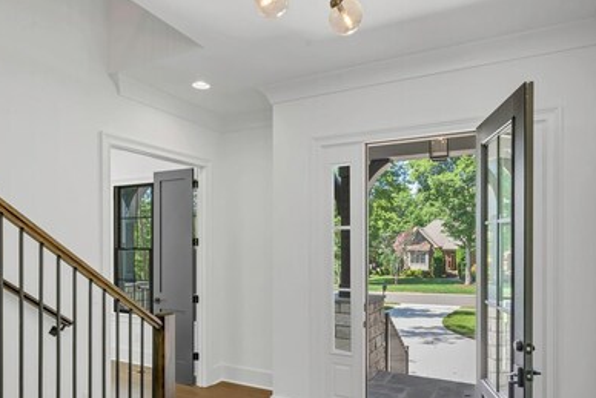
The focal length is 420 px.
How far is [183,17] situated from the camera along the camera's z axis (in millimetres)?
2853

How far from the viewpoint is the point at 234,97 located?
4275 millimetres

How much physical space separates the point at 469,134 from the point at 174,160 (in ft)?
8.91

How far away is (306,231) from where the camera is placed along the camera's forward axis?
367cm

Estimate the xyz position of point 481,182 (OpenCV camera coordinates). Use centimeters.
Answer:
(124, -10, 292)

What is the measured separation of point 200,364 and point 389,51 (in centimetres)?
355

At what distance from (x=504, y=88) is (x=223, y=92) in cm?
241

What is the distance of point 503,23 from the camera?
114 inches

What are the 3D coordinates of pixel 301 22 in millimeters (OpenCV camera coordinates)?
(24, -1113, 2893)

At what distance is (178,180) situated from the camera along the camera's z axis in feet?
15.6

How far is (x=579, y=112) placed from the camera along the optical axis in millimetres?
2779

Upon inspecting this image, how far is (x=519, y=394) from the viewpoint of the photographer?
82.1 inches

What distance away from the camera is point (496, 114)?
261 centimetres

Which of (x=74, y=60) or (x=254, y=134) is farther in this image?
(x=254, y=134)

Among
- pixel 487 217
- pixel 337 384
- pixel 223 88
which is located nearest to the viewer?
pixel 487 217

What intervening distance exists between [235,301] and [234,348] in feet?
1.71

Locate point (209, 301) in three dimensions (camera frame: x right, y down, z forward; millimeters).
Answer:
(-976, 1149, 4578)

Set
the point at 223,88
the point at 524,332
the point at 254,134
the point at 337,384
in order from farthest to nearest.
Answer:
the point at 254,134 > the point at 223,88 > the point at 337,384 > the point at 524,332

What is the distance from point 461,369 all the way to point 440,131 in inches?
135

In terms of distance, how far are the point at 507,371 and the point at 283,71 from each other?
2.74 meters

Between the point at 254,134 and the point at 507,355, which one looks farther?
the point at 254,134

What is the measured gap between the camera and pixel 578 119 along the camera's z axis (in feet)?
9.11

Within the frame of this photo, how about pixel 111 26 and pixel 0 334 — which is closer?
pixel 0 334
